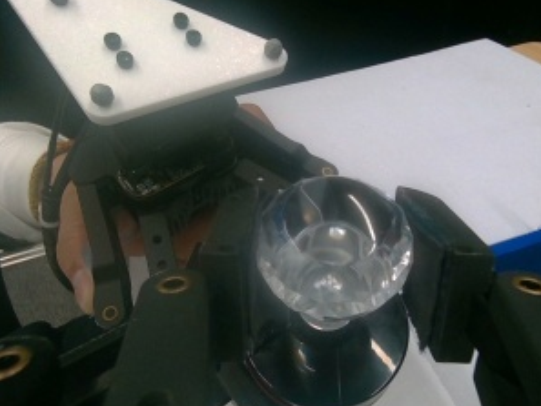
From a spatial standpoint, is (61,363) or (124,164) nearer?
(61,363)

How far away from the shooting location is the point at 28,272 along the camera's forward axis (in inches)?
48.73

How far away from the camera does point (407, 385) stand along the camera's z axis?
0.684 feet

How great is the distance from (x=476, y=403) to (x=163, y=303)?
0.200 meters

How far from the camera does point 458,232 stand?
8.0 centimetres

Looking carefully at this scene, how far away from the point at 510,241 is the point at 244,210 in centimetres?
23.1

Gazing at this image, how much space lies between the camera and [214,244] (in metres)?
0.079

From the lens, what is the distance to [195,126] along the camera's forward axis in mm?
155

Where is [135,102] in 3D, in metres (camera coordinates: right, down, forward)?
(-0.037, -0.027, 0.111)

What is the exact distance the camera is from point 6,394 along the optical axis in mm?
53

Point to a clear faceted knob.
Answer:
(334, 241)

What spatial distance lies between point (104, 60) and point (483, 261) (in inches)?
4.25

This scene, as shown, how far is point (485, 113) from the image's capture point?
1.298 ft

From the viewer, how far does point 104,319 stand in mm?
133

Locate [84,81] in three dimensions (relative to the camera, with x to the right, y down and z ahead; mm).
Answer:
(-50, -33, 111)

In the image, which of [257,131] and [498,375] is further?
[257,131]

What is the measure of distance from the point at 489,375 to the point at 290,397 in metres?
0.046

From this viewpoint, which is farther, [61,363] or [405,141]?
[405,141]
